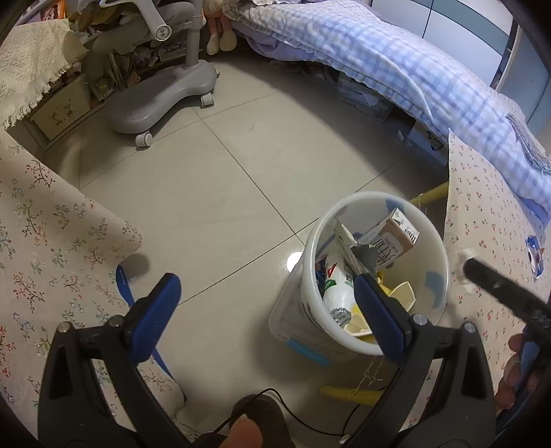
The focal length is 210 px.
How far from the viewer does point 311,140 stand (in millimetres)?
700

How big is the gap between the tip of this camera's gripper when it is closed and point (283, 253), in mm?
386

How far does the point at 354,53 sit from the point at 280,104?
38.8 cm

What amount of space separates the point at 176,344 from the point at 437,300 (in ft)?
1.65

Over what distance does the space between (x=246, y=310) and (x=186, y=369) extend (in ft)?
0.69

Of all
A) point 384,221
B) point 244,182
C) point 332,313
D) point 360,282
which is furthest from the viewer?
point 244,182

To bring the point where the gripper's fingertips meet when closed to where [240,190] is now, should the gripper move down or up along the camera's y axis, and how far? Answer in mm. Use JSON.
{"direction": "up", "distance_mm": 112}

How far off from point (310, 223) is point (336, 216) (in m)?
0.32

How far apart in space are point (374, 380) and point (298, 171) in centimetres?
62.8

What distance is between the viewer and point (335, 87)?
907 mm

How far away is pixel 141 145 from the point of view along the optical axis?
2.149 ft

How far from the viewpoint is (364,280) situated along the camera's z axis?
0.10 metres

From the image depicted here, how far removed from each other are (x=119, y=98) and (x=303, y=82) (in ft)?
3.00

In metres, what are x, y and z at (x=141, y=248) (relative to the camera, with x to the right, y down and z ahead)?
(-0.340, 0.085, 0.498)

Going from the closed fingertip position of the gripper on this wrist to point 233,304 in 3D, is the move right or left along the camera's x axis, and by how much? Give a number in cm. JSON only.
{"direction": "left", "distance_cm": 7.6}

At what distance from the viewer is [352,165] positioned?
65.3cm

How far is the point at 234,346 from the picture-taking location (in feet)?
1.32

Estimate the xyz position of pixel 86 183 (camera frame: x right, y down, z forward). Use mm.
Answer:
(-707, -131, 601)

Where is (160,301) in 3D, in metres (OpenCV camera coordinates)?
(-0.048, 0.038, 0.082)

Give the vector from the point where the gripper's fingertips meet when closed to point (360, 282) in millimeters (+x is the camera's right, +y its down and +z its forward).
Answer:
(50, 0, -28)

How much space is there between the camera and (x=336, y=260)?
24.5 centimetres

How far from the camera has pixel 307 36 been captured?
0.58m

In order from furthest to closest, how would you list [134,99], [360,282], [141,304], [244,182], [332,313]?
[134,99], [244,182], [332,313], [360,282], [141,304]

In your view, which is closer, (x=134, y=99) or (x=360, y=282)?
(x=360, y=282)

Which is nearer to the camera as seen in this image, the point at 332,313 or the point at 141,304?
the point at 141,304

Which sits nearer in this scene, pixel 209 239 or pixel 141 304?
pixel 141 304

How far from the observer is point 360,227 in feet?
0.92
